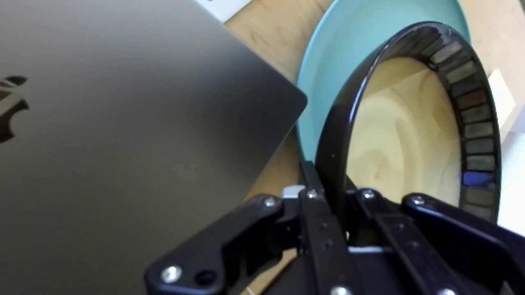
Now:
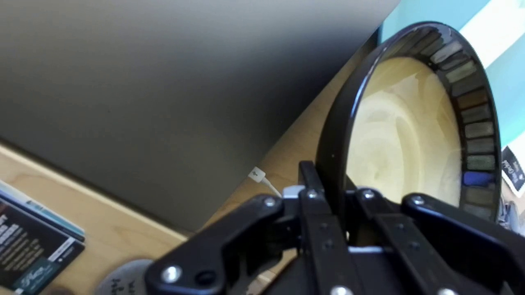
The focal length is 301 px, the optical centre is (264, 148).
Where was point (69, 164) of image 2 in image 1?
out of view
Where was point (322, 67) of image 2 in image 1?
[248, 166]
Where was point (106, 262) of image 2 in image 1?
out of view
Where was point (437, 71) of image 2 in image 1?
moved
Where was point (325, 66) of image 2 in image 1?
[251, 165]
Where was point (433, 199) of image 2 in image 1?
on the gripper
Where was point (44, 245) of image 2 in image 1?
out of view
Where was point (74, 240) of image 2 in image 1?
out of view
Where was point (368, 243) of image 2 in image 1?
on the gripper
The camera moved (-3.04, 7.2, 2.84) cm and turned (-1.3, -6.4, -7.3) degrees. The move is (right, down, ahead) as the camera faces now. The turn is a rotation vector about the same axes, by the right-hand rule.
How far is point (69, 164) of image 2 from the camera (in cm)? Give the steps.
Match in image 1: out of view, so can't triangulate
Depth ≈ 20.4 cm
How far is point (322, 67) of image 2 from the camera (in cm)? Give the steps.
Match in image 1: (248, 166)
Lens distortion: small
With the camera's turn undone = (248, 166) rotated by (1.3, 6.4, 7.3) degrees = (280, 159)
Shift in y = 159 - 67 = 92 px
Pixels from centre = 159 - 148 = 11 px
Depth = (focal length * move down - pixels from centre * move ahead) / shift = (301 * 7.2 - 11 * 2.84) / 92 = (2167.2 - 31.24) / 92 = 2135.96 / 92 = 23.2 cm
